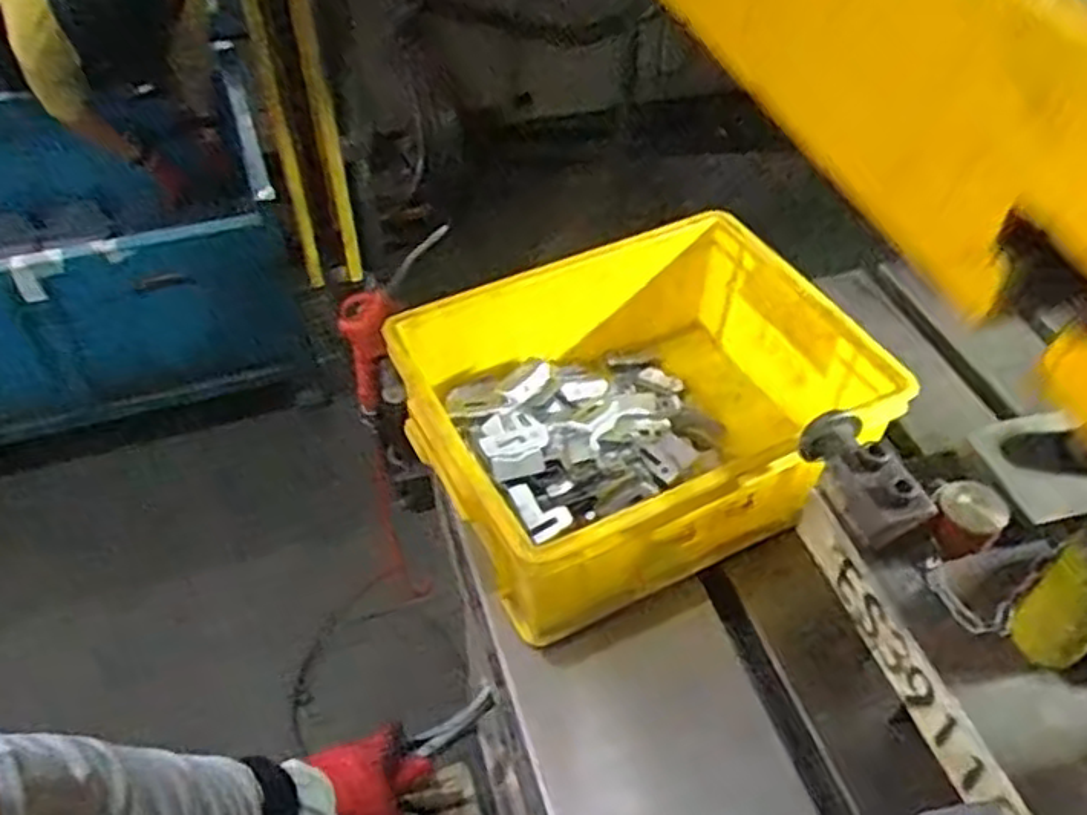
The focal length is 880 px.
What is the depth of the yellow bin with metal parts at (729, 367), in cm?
72.2
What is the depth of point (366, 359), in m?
0.835
